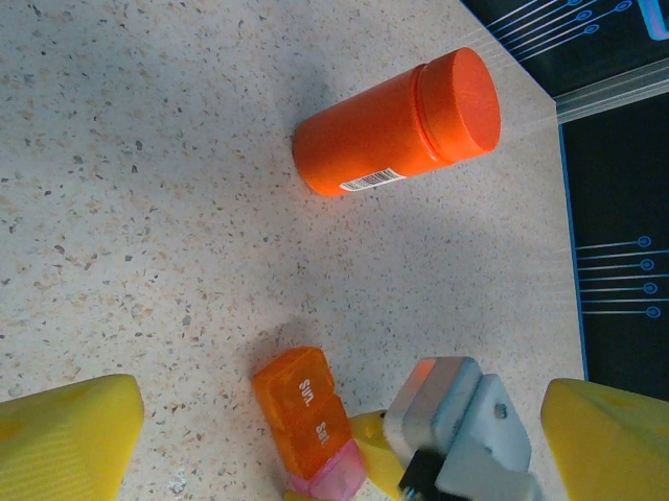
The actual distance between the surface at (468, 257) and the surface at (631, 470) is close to 34.4 cm.
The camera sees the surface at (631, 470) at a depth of 6.7 cm.
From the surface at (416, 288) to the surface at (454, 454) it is 20.3 cm.
